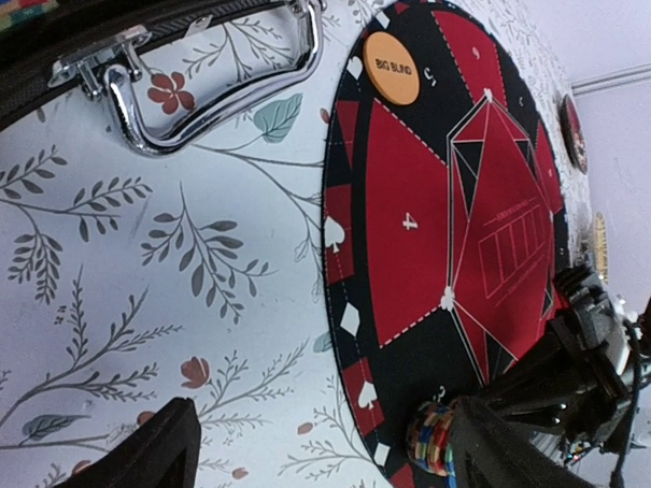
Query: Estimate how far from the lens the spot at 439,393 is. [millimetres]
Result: around 217 mm
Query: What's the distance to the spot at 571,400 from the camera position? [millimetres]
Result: around 194 mm
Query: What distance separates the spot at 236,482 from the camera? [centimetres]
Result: around 12.7 cm
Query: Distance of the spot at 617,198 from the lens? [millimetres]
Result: around 685 mm
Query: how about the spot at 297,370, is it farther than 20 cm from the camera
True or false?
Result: false
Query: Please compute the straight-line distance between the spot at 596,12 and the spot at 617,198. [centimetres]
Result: around 43.4 cm
